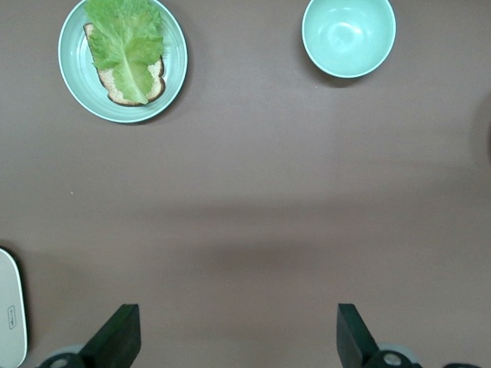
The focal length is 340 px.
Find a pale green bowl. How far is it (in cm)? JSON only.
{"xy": [348, 23], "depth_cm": 51.3}
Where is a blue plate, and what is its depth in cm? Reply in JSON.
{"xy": [79, 73], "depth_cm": 53.2}
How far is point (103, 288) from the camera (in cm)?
59.5
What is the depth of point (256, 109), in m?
0.547
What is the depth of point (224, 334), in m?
0.605
